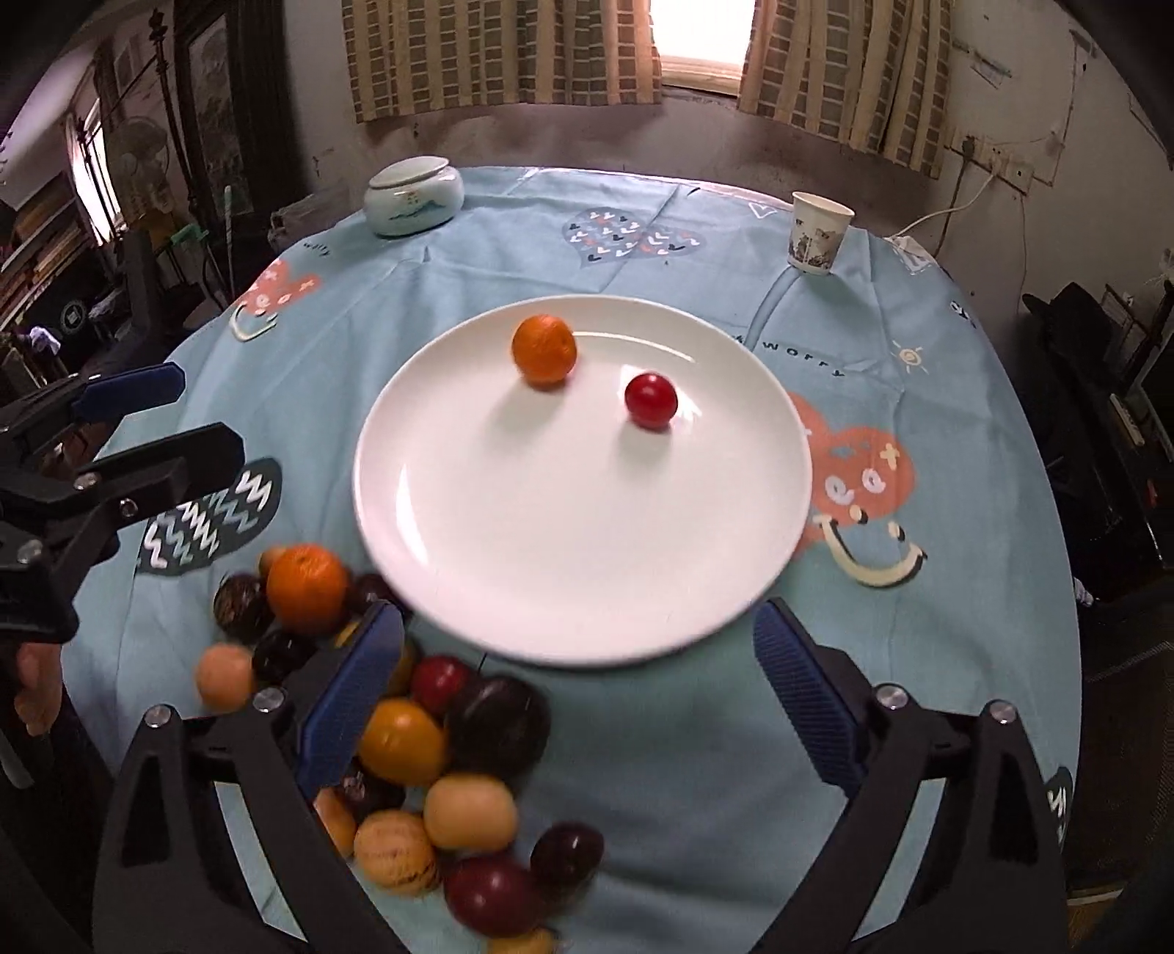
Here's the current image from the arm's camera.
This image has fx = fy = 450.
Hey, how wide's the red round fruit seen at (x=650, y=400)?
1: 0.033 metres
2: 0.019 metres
1
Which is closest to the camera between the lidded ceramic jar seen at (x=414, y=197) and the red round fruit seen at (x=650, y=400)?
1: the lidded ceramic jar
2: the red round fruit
2
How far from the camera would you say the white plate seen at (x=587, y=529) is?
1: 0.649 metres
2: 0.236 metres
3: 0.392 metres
2
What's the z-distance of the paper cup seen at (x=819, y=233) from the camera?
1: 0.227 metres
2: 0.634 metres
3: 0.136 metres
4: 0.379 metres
4
